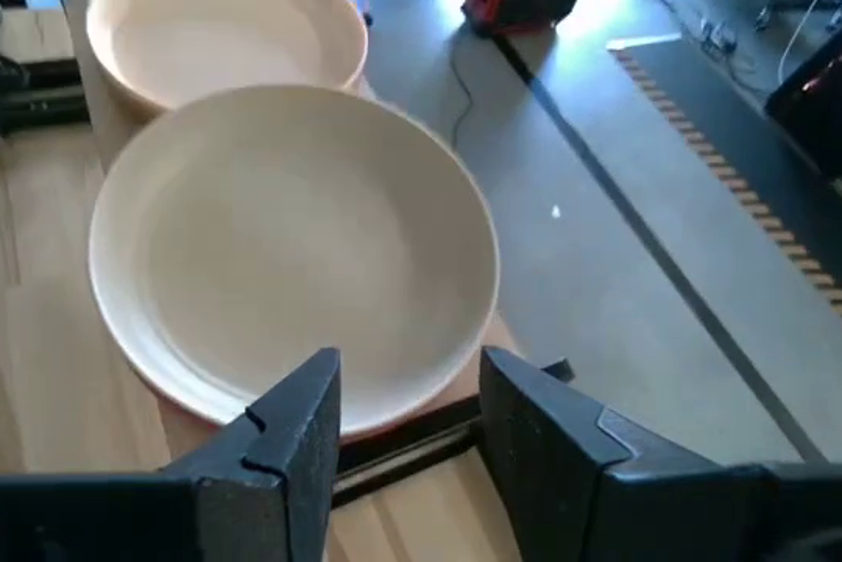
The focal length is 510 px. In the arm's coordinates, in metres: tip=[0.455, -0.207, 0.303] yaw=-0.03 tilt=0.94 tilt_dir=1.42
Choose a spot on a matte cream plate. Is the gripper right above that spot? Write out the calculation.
Matte cream plate: pixel (292, 239)
Going straight down, the gripper lands at: (311, 535)
Gap right in the picture ≈ -0.032 m
Gap up in the picture ≈ 0.125 m
Picture right, in the arm's axes = (cos(yaw), sin(yaw)) = (cos(-0.03), sin(-0.03)) = (1.000, -0.030)
Picture up, in the arm's axes = (-sin(yaw), cos(yaw)) = (0.030, 1.000)
Move = gap right · picture right + gap up · picture up = -0.032 · (1.000, -0.030) + 0.125 · (0.030, 1.000) = (-0.028, 0.126) m
New position = tip + move = (0.455, -0.207) + (-0.028, 0.126) = (0.427, -0.081) m
Length of the move = √((-0.028)² + 0.126²) = 0.129 m
Lined up (within 0.02 m)? 0.129 ≥ 0.02, so no
